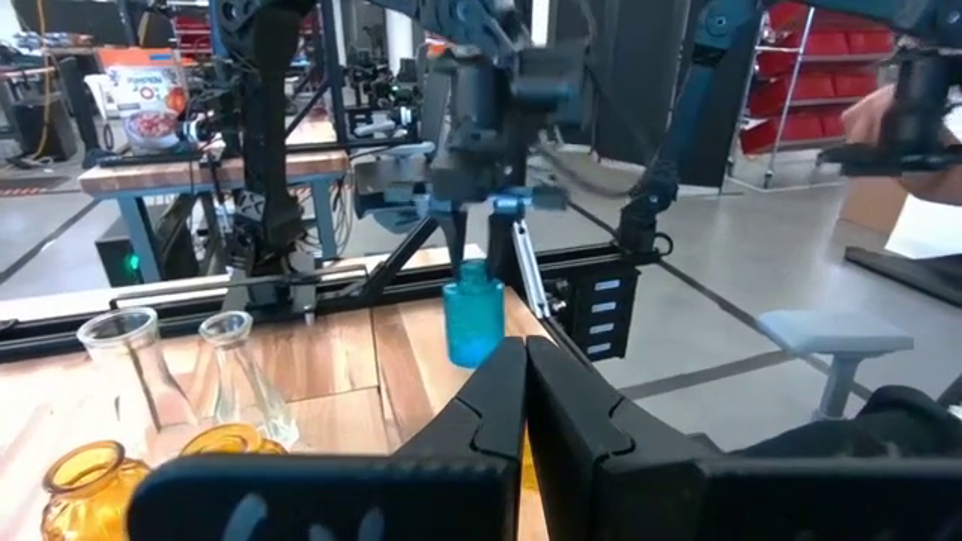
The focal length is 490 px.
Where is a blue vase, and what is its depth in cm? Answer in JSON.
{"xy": [472, 293], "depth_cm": 58.8}
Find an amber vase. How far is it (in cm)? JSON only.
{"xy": [92, 480], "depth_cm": 26.2}
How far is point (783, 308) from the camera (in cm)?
245.0
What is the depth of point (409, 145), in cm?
187.0
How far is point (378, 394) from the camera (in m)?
0.488
